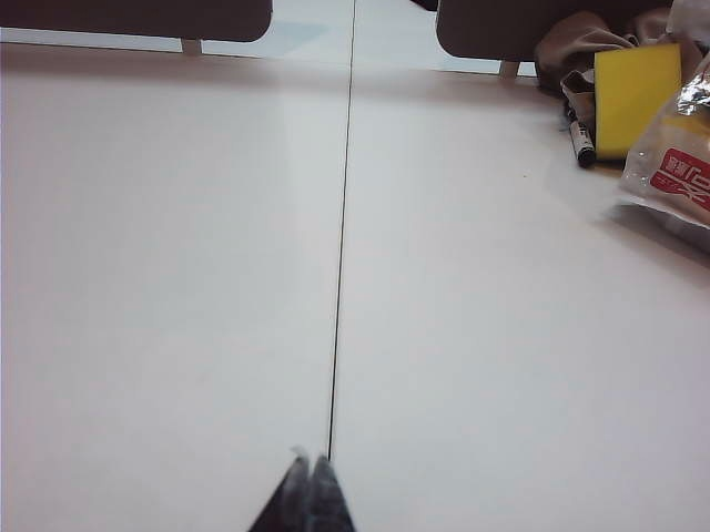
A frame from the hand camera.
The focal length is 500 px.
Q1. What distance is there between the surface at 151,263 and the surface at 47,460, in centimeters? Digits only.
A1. 13.1

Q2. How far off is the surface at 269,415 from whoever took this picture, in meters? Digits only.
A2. 0.231

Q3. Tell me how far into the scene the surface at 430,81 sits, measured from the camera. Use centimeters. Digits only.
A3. 61.8

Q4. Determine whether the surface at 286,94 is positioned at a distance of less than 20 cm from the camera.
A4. no

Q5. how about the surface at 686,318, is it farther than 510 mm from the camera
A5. no

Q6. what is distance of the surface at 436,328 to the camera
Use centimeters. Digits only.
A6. 28.2

